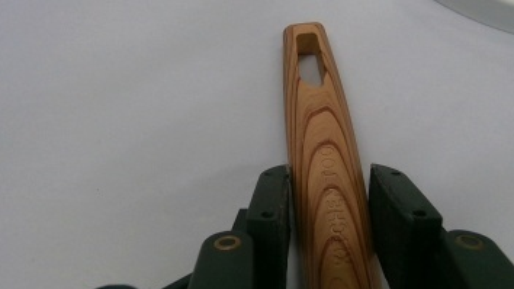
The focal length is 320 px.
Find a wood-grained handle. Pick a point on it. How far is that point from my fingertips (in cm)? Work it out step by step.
Where the fingertips would meet: at (324, 195), depth: about 11.4 cm
Wood-grained handle: at (341, 273), depth: about 8.1 cm
Ahead = object depth - fingertip depth = 8.1 - 11.4 = -3.3 cm
Right of the fingertips: about 0.2 cm
Down from the fingertips: about 1.8 cm
Straight-line distance = sqrt(ahead^2 + right^2 + down^2) = sqrt((-3.3)^2 + 0.2^2 + 1.8^2) = 3.8 cm
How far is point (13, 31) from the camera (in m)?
0.128
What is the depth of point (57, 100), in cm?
12.1
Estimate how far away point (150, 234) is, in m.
0.110
